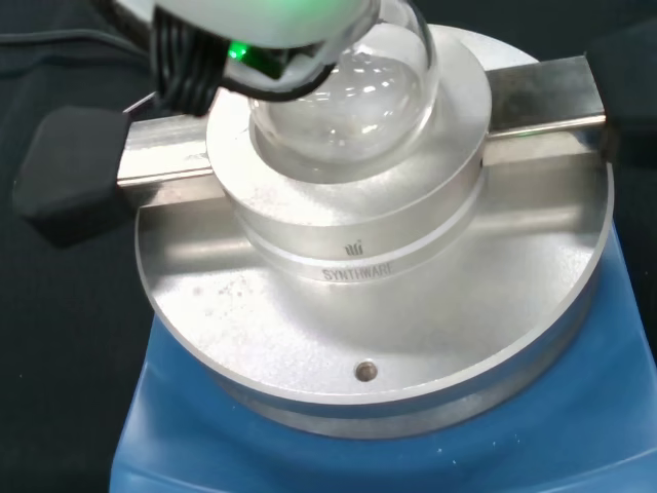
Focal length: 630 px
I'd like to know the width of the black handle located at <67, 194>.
28 mm

